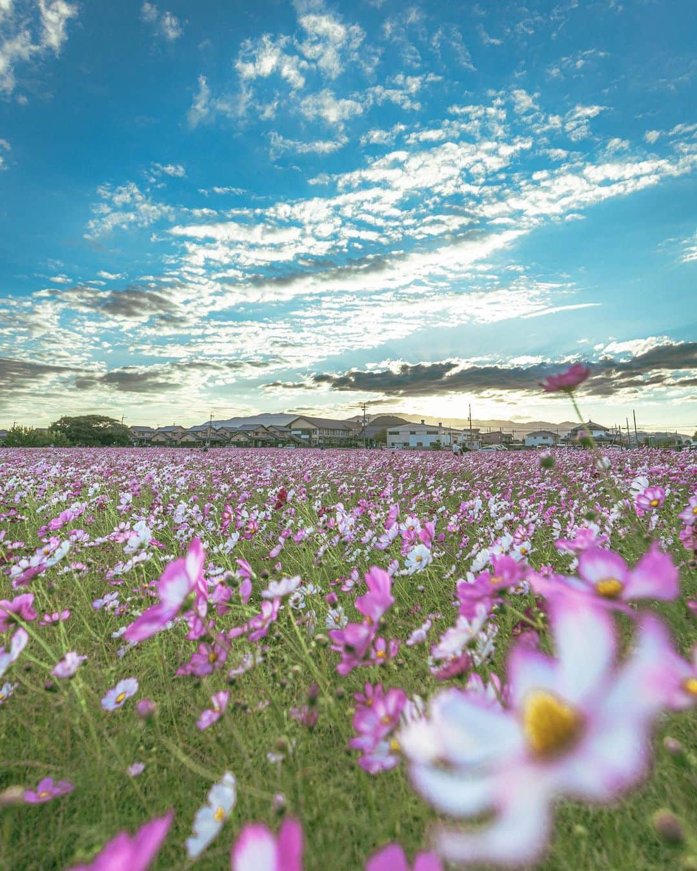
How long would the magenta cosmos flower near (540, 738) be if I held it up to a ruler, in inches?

3.5 inches

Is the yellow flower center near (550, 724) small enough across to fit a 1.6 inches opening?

Yes

